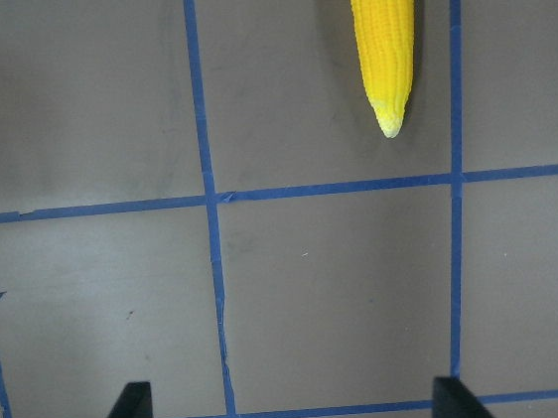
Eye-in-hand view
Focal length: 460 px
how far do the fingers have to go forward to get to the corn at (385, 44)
24 cm

